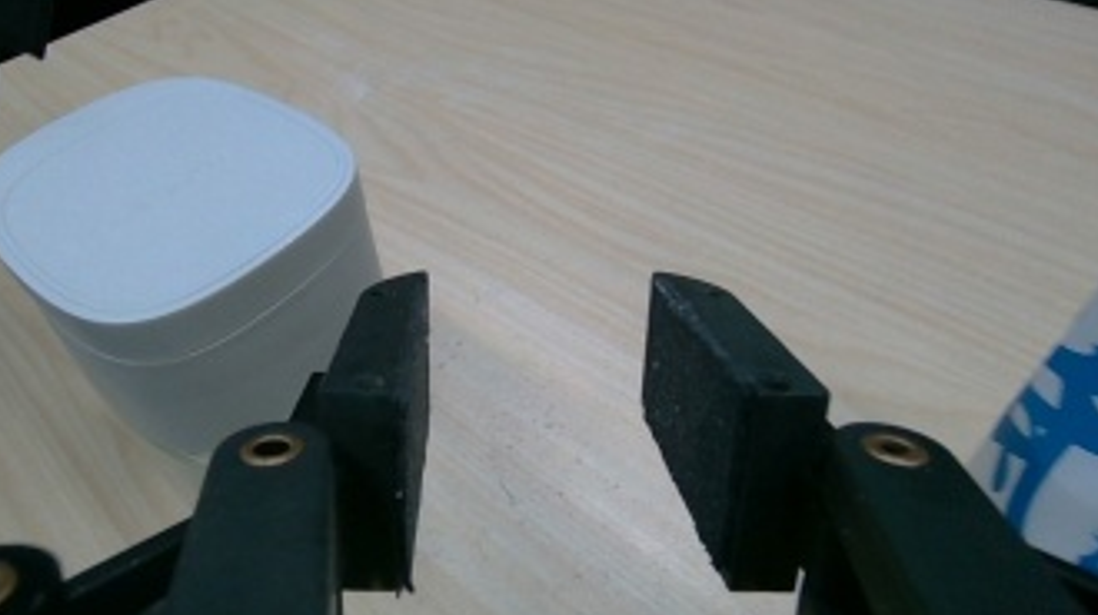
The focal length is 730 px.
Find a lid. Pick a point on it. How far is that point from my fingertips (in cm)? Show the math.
Where the fingertips would meet: at (535, 327), depth ≈ 11.2 cm
Lid: at (154, 197), depth ≈ 16.1 cm
Ahead = object depth − fingertip depth = 16.1 − 11.2 = 4.9 cm
Right of the fingertips ≈ -8.1 cm
Down from the fingertips ≈ -2.6 cm
Straight-line distance = √(ahead² + right² + down²) = √(4.9² + (-8.1)² + (-2.6)²) = 9.8 cm
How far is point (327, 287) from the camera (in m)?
0.164
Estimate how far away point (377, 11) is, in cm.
46.8
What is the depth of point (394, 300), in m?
0.096
